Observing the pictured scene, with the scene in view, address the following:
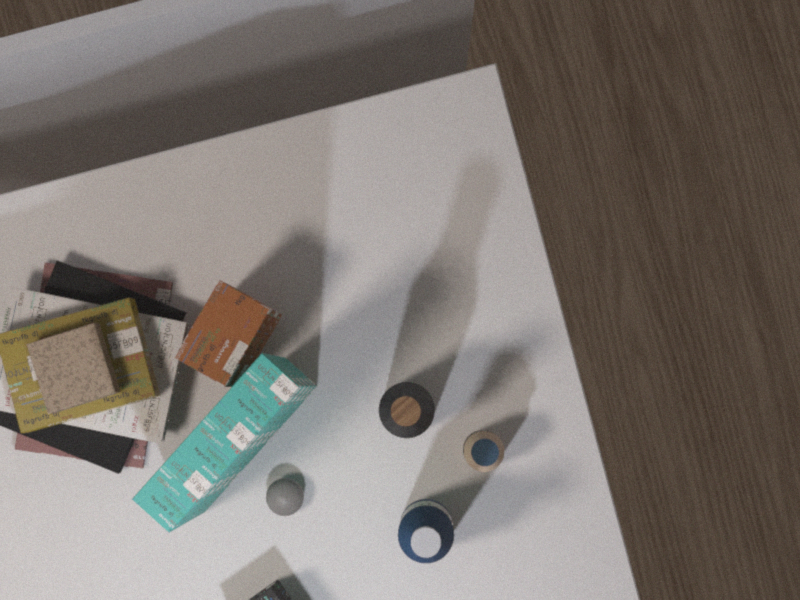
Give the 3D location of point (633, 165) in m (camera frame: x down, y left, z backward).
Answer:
(-0.214, -0.372, -2.966)

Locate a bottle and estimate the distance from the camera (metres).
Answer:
(483,450), 2.007 metres

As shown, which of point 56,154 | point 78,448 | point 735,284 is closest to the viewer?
point 78,448

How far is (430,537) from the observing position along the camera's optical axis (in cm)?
187.3

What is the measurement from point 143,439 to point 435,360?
13.37 inches

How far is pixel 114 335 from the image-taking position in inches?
79.47

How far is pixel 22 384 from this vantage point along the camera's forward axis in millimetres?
2018

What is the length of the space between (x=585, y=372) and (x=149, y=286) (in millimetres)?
1031

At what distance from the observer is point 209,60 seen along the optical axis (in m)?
2.27

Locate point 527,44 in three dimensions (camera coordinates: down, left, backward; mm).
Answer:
(-409, -204, -2977)

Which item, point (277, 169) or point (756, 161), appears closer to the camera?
point (277, 169)

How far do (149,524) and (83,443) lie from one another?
121 mm

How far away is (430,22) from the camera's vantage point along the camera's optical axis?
7.860 ft

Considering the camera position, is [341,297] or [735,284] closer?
[341,297]

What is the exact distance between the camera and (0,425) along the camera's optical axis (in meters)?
2.08

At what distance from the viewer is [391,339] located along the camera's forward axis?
2.11m

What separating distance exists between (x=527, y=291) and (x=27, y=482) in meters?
0.61

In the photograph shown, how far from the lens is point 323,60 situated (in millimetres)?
2462
